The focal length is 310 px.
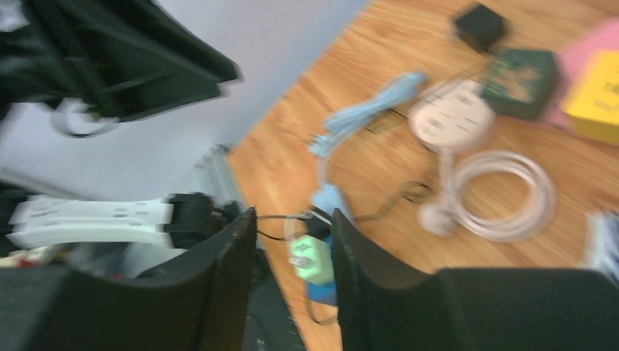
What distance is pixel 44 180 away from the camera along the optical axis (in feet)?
2.218

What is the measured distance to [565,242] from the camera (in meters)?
0.301

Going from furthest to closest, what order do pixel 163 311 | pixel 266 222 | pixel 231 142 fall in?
pixel 231 142 > pixel 266 222 > pixel 163 311

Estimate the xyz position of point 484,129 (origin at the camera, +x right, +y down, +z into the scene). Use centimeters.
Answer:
(21.6, -5.3, 37.9)

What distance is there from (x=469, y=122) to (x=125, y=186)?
750 millimetres

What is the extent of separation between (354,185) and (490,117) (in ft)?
0.663

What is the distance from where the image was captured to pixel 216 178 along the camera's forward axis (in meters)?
0.729

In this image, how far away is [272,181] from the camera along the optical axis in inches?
23.82

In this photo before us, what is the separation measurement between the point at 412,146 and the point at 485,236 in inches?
6.27

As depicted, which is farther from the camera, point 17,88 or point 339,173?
point 339,173

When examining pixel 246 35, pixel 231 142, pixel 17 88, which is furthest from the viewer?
pixel 231 142

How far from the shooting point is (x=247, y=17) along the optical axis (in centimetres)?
65.3

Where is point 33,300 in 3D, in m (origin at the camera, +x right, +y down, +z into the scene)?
(-0.029, 0.013, 0.033)

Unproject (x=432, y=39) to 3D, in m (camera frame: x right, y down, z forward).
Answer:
(0.209, -0.222, 0.518)

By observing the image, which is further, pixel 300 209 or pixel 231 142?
pixel 231 142

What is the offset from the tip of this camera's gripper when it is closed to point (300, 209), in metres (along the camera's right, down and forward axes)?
(-0.004, 0.041, 0.381)

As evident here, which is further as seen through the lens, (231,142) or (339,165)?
(231,142)

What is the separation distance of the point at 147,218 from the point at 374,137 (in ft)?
1.202

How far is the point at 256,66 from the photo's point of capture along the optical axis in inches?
28.46

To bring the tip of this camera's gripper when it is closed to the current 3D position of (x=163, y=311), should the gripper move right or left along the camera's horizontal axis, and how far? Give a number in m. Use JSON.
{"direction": "left", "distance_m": 0.019}

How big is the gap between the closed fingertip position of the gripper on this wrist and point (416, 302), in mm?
108

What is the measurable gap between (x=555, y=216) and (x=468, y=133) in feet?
0.410

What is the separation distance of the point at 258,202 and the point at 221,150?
9.50 inches

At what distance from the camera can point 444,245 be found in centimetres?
36.7

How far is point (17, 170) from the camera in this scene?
0.643 m

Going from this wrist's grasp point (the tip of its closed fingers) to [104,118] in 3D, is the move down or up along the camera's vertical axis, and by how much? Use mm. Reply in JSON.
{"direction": "up", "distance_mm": 59}

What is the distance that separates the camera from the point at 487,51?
1.443 feet
